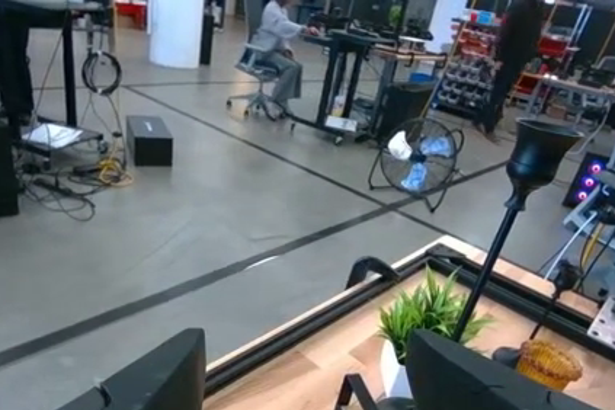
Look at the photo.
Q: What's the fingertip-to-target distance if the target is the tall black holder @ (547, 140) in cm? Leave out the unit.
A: 39.7
